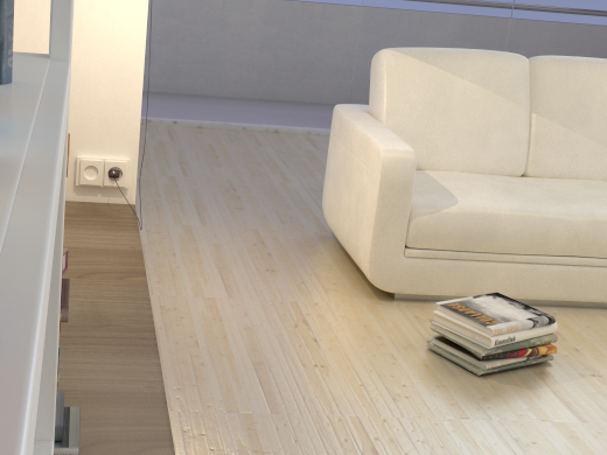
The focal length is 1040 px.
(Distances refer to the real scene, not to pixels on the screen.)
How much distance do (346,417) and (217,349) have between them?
53 cm

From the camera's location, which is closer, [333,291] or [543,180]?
[333,291]

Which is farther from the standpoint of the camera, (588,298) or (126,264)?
(588,298)

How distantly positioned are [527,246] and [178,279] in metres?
1.27

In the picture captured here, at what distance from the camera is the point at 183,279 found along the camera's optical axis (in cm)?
379

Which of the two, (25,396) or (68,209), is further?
(68,209)

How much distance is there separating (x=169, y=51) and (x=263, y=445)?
17.7 feet

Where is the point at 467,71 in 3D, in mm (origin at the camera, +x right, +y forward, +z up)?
(661, 4302, 632)

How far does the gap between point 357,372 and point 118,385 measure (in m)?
0.91

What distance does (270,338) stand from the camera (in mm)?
3331

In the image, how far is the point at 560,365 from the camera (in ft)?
11.2

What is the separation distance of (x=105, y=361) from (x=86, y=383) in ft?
0.47

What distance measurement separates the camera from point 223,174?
5.49m

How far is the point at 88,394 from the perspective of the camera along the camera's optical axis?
241 centimetres

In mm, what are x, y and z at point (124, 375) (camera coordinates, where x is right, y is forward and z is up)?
(-446, 2546, -368)

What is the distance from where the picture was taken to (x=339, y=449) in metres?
2.66

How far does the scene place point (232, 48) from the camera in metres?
7.70

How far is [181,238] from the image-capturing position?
4.28 meters

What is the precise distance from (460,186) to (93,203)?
4.67 ft

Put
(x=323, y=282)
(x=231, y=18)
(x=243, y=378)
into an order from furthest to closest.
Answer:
(x=231, y=18), (x=323, y=282), (x=243, y=378)

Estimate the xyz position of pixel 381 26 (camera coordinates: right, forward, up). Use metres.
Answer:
(0.49, 6.76, 1.29)

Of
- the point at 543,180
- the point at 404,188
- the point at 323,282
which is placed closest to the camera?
the point at 404,188

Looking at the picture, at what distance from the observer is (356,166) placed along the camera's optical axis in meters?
3.96
